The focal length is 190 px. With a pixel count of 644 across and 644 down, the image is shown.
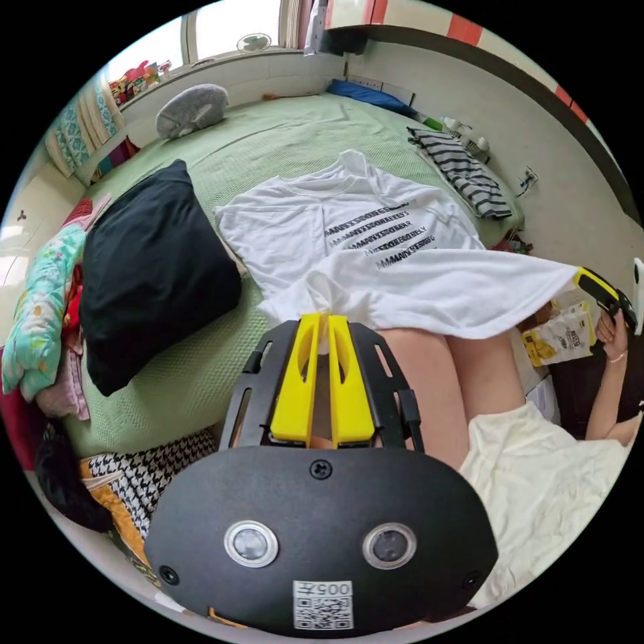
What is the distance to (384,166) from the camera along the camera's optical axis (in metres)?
0.455

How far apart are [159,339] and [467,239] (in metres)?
0.740

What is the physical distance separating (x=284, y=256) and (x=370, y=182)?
0.343 meters

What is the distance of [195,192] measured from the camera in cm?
37.7

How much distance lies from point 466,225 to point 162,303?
74.5 centimetres

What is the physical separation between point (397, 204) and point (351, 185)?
13.2 cm

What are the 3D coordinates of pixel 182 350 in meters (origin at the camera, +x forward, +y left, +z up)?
(0.290, 0.268, -0.045)

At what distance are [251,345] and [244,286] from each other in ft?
0.376

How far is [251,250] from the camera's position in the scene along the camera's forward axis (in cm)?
33.7

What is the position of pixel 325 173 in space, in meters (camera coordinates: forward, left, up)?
(0.427, -0.002, 0.432)

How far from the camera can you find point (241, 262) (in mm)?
333

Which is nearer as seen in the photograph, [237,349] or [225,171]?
[237,349]

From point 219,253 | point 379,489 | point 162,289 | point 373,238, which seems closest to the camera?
point 379,489

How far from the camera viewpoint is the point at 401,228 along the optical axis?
0.384 m

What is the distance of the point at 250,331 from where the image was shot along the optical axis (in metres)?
0.327

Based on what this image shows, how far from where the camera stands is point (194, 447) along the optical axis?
503mm

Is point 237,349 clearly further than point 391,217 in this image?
No

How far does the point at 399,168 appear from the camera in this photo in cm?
45.8

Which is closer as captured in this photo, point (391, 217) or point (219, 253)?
point (219, 253)

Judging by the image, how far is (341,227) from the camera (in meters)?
0.376

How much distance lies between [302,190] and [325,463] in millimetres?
518

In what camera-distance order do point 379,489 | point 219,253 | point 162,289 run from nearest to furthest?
point 379,489 → point 162,289 → point 219,253

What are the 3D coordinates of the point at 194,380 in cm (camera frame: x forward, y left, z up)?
(29.1, 24.4, -9.9)
